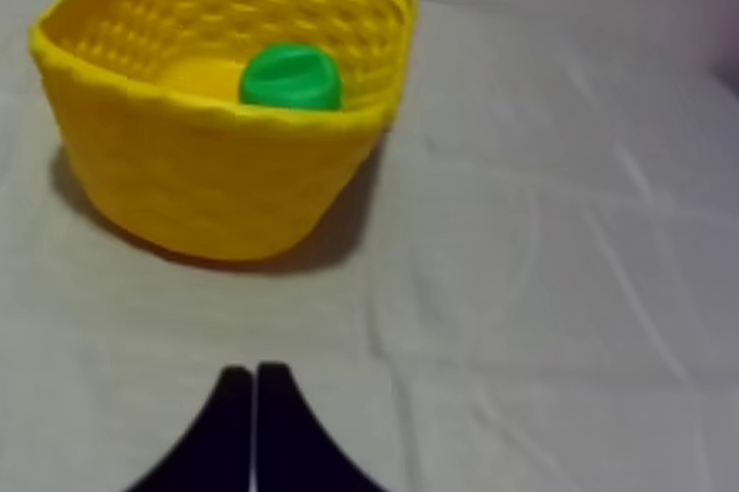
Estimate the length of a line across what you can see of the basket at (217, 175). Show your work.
Real size ≈ 16.1 cm
Opposite edges: (35, 59), (389, 123)
Apparent size = √((389 - 35)² + (123 - 59)²) = 360 px
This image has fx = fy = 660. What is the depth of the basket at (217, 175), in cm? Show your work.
Distance = focal length · real size / apparent size = 660 · 16.1 / 360 = 29.5 cm
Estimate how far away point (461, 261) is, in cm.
37.1
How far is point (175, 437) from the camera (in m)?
0.265
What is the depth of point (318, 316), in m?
0.327
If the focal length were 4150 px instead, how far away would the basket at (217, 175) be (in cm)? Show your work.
Distance = focal length · real size / apparent size = 4150 · 16.1 / 360 = 185.6 cm
